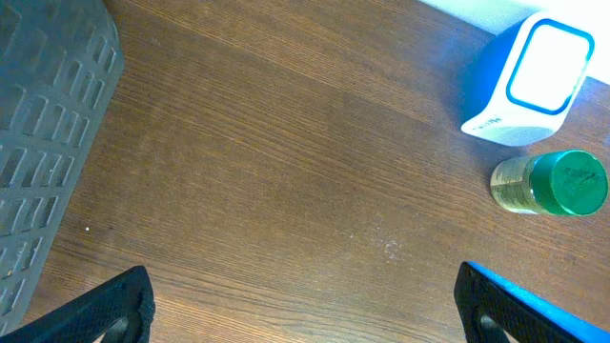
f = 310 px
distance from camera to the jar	11.8 inches.
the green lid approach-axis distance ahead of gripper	7.7 inches.
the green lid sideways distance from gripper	10.1 inches right.
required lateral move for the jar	Right.
